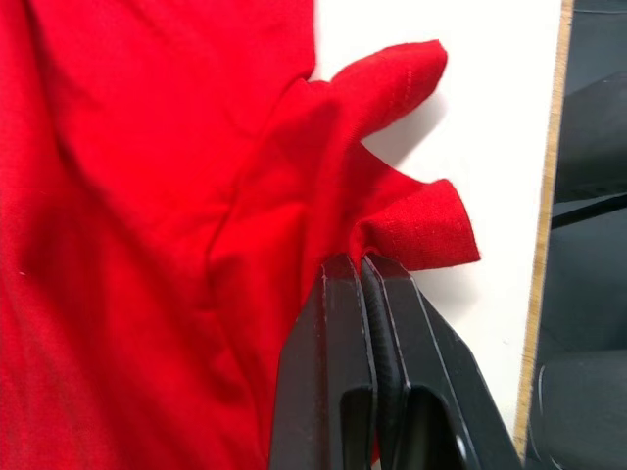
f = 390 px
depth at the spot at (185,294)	105 millimetres.
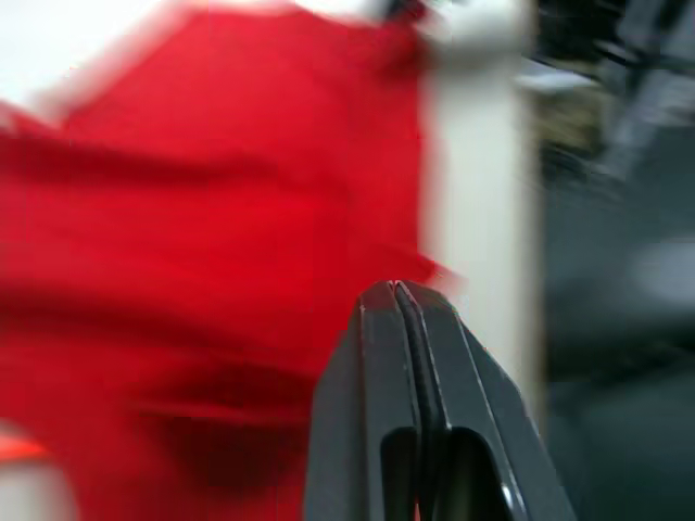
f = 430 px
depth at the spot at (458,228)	216 millimetres.
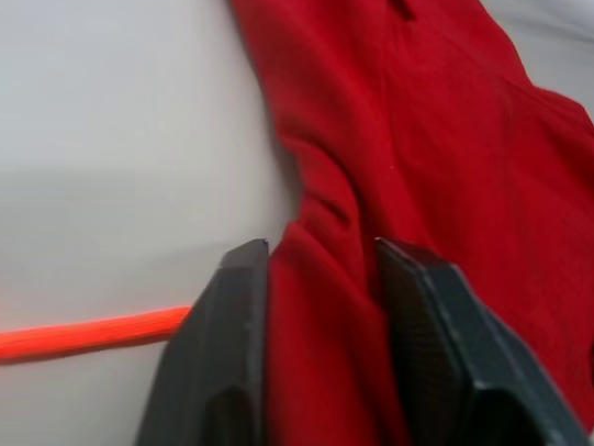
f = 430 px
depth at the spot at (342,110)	118 millimetres.
